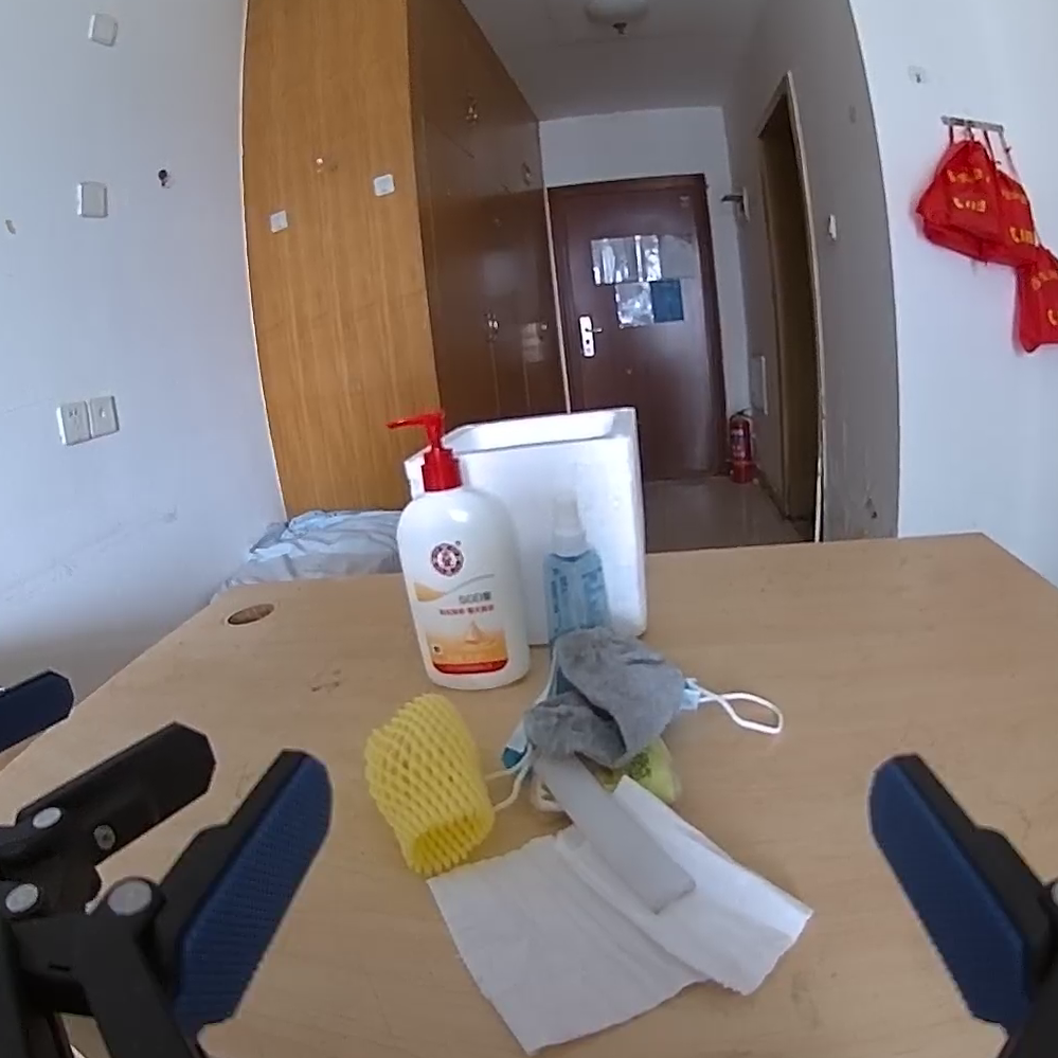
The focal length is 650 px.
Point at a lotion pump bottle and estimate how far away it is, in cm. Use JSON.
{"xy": [455, 581], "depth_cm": 43.3}
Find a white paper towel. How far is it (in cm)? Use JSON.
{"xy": [614, 926], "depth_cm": 24.8}
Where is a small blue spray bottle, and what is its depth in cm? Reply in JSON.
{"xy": [573, 581], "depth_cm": 45.5}
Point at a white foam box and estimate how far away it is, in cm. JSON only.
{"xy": [570, 506], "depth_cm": 44.9}
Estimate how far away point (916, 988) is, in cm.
19.4
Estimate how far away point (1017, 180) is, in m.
1.289
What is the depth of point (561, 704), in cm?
33.9
